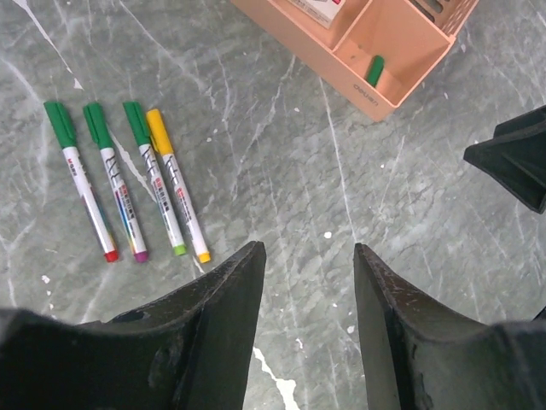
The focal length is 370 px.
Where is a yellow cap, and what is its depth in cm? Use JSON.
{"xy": [160, 138], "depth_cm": 32.1}
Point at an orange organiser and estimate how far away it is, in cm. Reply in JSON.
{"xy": [401, 30], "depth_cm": 35.9}
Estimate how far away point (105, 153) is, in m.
0.306
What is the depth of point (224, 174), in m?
0.345
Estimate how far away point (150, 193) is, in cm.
32.2
